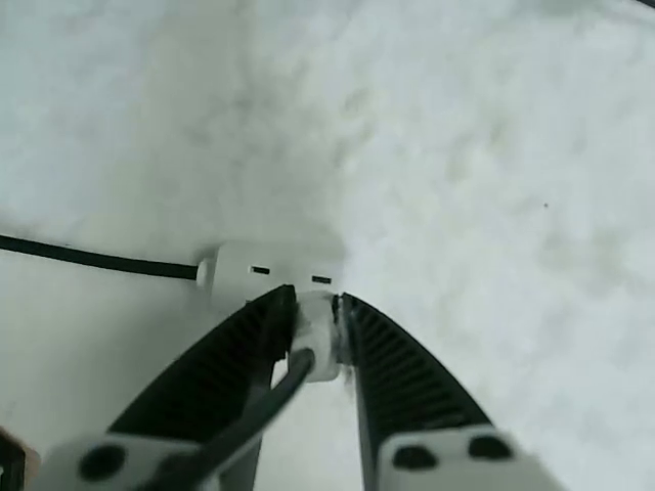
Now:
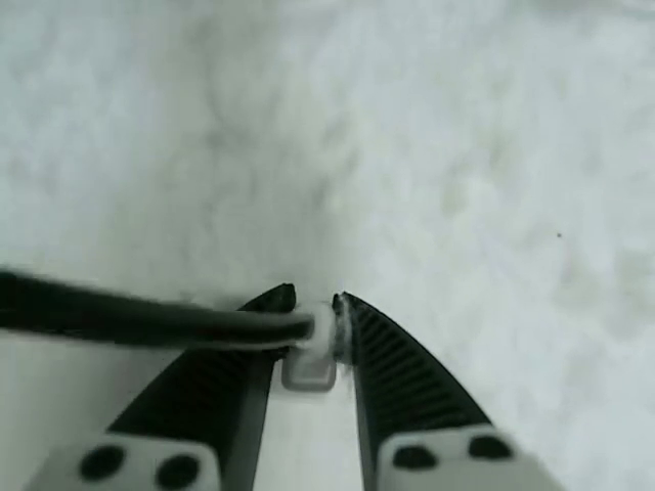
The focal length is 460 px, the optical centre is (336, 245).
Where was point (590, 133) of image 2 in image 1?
[577, 119]
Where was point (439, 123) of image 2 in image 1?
[447, 101]
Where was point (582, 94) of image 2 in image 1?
[573, 85]
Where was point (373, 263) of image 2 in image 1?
[381, 222]
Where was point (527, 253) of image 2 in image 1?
[518, 220]
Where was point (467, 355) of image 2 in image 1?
[460, 307]
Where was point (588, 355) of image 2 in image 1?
[567, 312]
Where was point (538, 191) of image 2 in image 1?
[531, 167]
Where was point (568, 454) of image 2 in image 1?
[545, 398]
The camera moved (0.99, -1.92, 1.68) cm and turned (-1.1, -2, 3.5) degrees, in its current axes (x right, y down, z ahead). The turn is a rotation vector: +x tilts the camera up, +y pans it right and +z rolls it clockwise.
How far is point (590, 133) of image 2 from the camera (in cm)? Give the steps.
Same point in image 1: (577, 119)
Lens distortion: small
Without the rotation = (577, 119) rotated by (1.1, 2, -3.5) degrees = (591, 92)
Disparity in y = 92 - 133 = -41 px
Pixels from centre = 92 - 245 = -153 px
Depth = (focal length × move down - pixels from centre × move ahead) / disparity = (460 × (-1.92) - (-153) × 1.68) / (-41) = (-883.2 - (-257.04)) / (-41) = -626.16 / (-41) = 15.3 cm
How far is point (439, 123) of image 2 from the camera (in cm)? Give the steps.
Same point in image 1: (447, 101)
Lens distortion: small
Without the rotation = (447, 101) rotated by (1.1, 2, -3.5) degrees = (455, 83)
Disparity in y = 83 - 123 = -40 px
Pixels from centre = 83 - 245 = -162 px
Depth = (focal length × move down - pixels from centre × move ahead) / disparity = (460 × (-1.92) - (-162) × 1.68) / (-40) = (-883.2 - (-272.16)) / (-40) = -611.04 / (-40) = 15.3 cm
